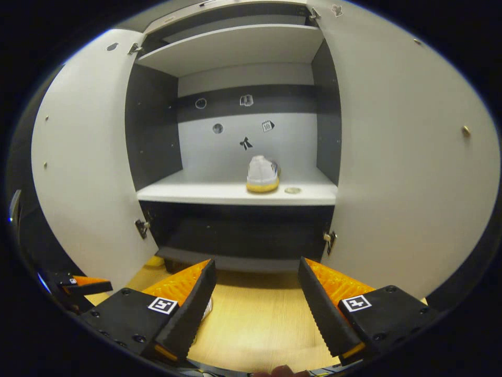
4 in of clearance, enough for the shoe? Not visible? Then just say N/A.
Yes.
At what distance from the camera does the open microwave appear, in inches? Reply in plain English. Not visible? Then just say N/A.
N/A
